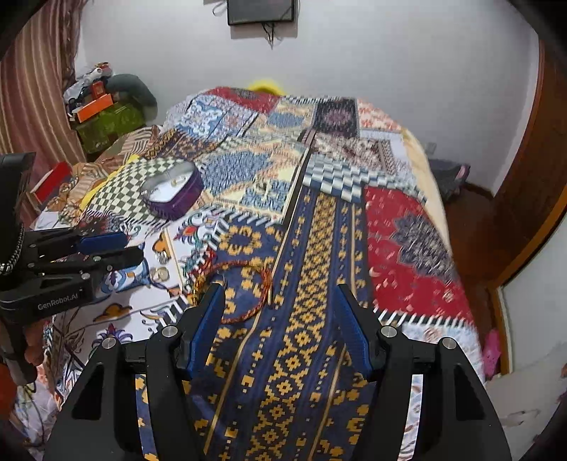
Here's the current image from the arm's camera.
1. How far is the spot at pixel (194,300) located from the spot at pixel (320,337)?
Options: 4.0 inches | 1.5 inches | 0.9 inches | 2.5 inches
4.0 inches
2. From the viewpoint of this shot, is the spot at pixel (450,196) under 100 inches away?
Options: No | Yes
Yes
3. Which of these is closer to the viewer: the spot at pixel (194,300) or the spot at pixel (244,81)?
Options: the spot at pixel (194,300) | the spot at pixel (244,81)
the spot at pixel (194,300)
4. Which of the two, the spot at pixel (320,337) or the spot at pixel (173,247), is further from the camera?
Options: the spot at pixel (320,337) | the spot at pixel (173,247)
the spot at pixel (173,247)
